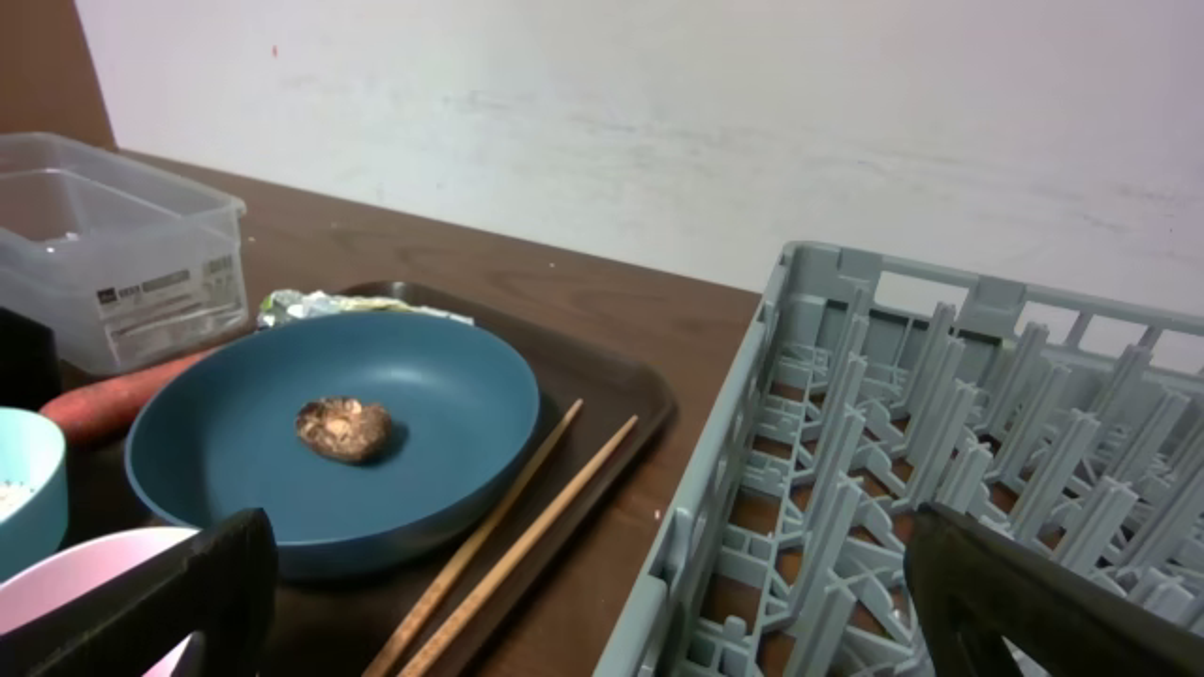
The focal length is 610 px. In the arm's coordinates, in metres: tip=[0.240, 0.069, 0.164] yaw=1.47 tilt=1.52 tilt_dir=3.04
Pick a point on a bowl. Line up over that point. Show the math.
Bowl: pixel (219, 459)
Going straight down, the gripper lands: below the image
Offset right in the image ≈ -0.202 m
Offset up in the image ≈ 0.194 m
Image right, in the arm's axes = (cos(yaw), sin(yaw)) = (cos(1.47), sin(1.47)) = (0.101, 0.995)
Image up, in the arm's axes = (-sin(yaw), cos(yaw)) = (-0.995, 0.101)
Move = offset right × image right + offset up × image up = -0.202 × (0.101, 0.995) + 0.194 × (-0.995, 0.101) = (-0.213, -0.181) m
Target = tip + move = (0.240, 0.069) + (-0.213, -0.181) = (0.027, -0.112) m
Distance to move = √((-0.213)² + (-0.181)²) = 0.280 m
Lined up before moving (within 0.02 m)? 0.280 ≥ 0.02, so no
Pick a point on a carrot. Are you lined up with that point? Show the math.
Carrot: pixel (95, 412)
Going straight down, the gripper lands: below the image
Offset right in the image ≈ -0.279 m
Offset up in the image ≈ 0.213 m
Image right, in the arm's axes = (cos(yaw), sin(yaw)) = (cos(1.47), sin(1.47)) = (0.101, 0.995)
Image up, in the arm's axes = (-sin(yaw), cos(yaw)) = (-0.995, 0.101)
Move = offset right × image right + offset up × image up = -0.279 × (0.101, 0.995) + 0.213 × (-0.995, 0.101) = (-0.240, -0.256) m
Target = tip + move = (0.240, 0.069) + (-0.240, -0.256) = (0.000, -0.187) m
Distance to move = √((-0.240)² + (-0.256)²) = 0.351 m
Lined up (within 0.02 m)? 0.351 ≥ 0.02, so no
